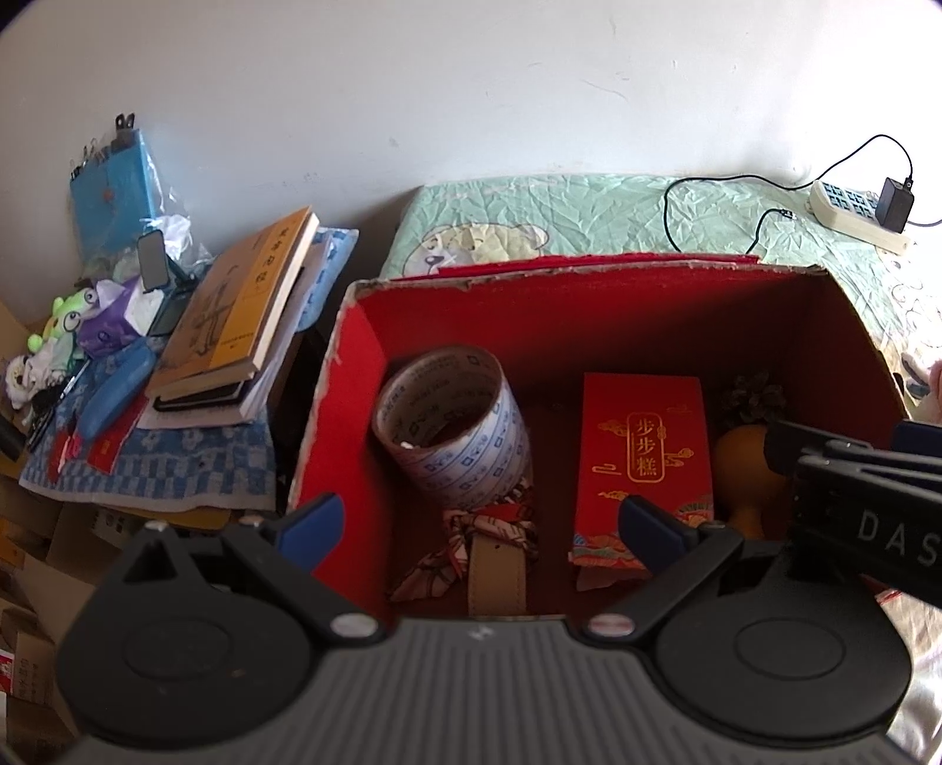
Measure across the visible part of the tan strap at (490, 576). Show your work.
Real size: about 3.2 cm
Edges: (467, 576), (526, 576)
Size in the image = 526 - 467 = 59 px
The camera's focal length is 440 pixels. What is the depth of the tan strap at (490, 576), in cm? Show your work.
Depth = focal length * real size / size in the image = 440 * 3.2 / 59 = 23.9 cm
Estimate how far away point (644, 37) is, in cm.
37.3
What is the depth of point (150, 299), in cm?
52.2
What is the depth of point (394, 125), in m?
0.499
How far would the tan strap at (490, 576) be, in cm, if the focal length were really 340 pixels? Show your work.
Depth = focal length * real size / size in the image = 340 * 3.2 / 59 = 18.4 cm
